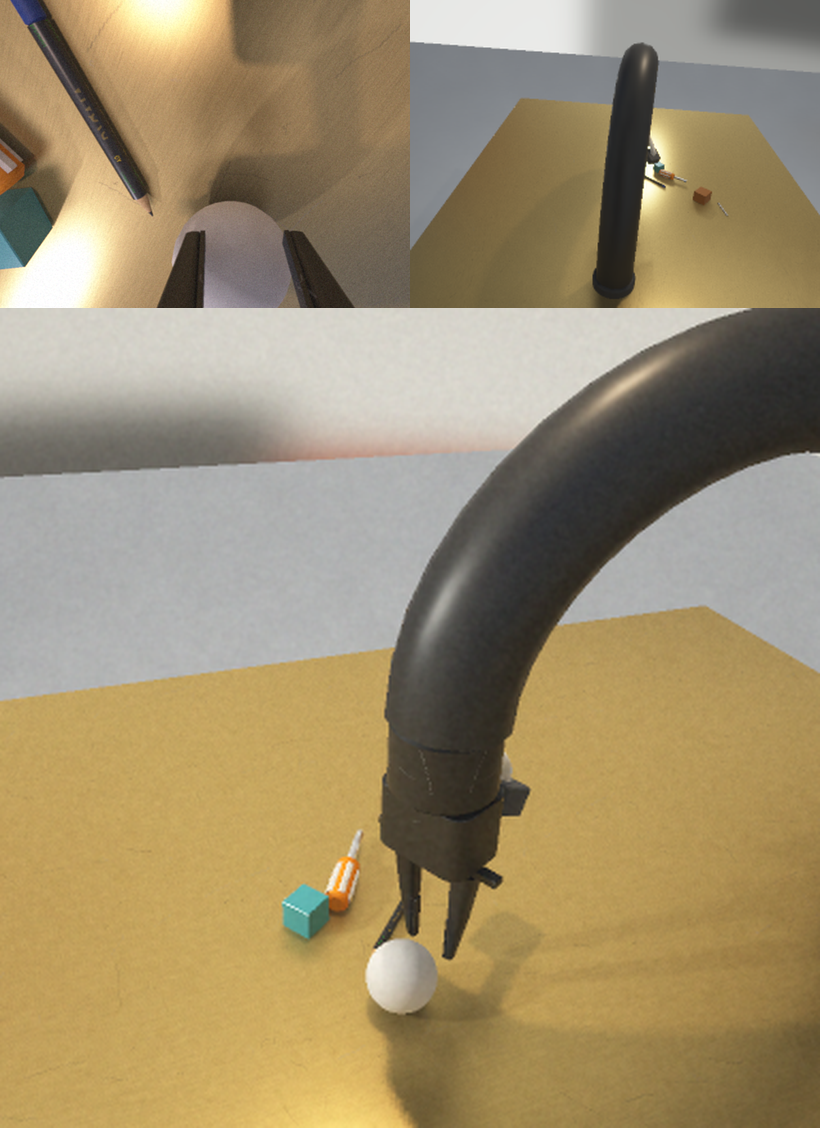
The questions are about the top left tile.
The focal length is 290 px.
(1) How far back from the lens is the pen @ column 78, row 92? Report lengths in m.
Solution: Roughly 0.108 m from the viewpoint.
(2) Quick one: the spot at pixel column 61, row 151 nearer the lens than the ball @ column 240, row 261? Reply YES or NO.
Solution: NO.
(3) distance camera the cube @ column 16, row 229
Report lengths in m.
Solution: Its depth is about 0.125 m.
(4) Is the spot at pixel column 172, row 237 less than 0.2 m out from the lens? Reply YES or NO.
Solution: YES.
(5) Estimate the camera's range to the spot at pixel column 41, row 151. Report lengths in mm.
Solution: Maybe 129 mm.
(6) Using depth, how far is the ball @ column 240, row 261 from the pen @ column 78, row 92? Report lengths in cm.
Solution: roughly 8.4 cm
